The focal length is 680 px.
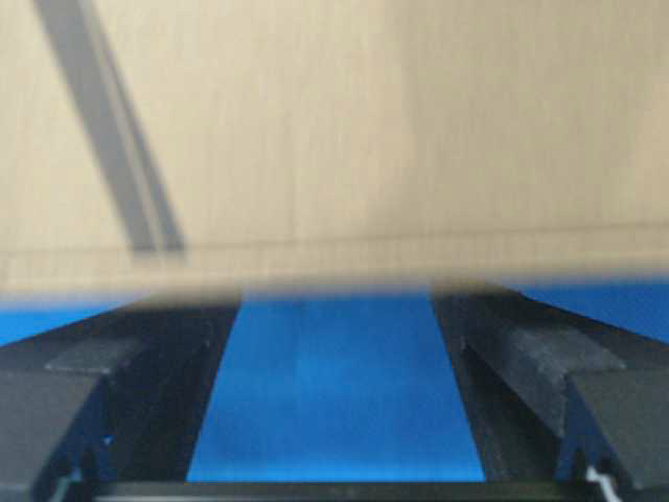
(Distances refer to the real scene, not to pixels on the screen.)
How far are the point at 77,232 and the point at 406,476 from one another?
134 millimetres

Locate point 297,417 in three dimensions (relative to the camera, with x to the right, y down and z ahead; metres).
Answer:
(-0.009, 0.042, 0.181)

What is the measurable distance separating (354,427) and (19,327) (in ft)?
0.301

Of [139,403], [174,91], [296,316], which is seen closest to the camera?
[174,91]

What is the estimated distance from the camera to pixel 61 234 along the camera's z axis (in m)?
0.073

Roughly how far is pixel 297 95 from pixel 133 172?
0.018m

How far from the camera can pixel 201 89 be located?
2.69 inches

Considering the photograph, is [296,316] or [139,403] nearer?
[139,403]

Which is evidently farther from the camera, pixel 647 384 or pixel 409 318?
pixel 409 318

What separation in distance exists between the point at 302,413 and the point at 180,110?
12.6 centimetres

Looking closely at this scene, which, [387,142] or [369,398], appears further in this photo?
[369,398]

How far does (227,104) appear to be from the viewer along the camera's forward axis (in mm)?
68

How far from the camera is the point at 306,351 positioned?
179 millimetres

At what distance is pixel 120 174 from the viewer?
2.74 inches

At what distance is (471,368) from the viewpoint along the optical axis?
0.439 feet

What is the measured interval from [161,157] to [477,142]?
0.106 ft

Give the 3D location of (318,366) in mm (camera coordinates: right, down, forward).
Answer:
(-3, 28, 179)

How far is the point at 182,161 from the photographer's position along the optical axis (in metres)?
0.069

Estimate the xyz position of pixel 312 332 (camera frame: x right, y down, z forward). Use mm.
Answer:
(-5, 19, 178)

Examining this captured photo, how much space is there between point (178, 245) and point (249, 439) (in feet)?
0.363

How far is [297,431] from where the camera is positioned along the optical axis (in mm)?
181

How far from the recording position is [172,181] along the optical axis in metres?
0.070

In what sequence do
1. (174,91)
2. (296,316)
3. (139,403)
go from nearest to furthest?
1. (174,91)
2. (139,403)
3. (296,316)
